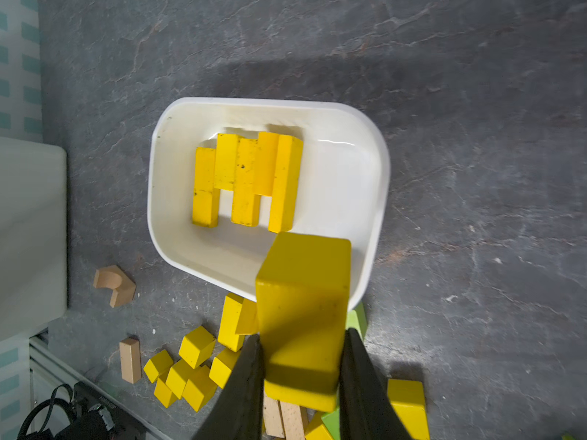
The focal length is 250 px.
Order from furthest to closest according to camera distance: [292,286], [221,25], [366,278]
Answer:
[221,25] > [366,278] > [292,286]

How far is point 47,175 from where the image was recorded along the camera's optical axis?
0.431 m

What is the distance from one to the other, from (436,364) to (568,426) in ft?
0.305

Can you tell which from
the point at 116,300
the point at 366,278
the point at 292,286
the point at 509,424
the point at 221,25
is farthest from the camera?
the point at 116,300

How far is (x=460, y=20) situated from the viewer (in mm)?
197

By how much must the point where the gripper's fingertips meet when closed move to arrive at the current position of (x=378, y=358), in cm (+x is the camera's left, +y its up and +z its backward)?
(-8.4, -8.1, -15.3)

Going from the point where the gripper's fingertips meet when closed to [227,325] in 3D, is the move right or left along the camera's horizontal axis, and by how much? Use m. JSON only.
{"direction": "left", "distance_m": 0.083}

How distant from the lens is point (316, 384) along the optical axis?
8.9 centimetres

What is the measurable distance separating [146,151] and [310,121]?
0.276 m

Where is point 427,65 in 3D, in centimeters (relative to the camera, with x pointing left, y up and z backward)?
(-11.7, 12.6, -21.0)

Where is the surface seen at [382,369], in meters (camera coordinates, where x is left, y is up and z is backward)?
(-0.089, -0.139, -0.248)

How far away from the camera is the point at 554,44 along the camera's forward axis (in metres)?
0.175

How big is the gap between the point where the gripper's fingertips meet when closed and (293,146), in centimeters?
18.2

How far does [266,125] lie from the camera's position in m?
0.264

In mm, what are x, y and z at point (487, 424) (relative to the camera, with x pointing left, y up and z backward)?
(-167, -164, -215)

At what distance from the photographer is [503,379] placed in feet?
0.680

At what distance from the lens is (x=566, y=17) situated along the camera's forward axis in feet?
0.563

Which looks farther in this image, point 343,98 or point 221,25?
point 221,25

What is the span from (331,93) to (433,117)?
9.8 centimetres

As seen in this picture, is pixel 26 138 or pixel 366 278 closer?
pixel 366 278

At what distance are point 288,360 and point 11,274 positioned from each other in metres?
0.566

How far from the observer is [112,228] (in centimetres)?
41.9

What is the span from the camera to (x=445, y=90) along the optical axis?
0.677ft

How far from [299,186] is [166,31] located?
284 millimetres

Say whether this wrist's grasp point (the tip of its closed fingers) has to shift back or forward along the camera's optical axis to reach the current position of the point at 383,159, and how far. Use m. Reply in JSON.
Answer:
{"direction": "forward", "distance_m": 0.072}

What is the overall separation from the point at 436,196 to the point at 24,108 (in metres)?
0.779

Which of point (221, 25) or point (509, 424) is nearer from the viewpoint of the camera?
point (509, 424)
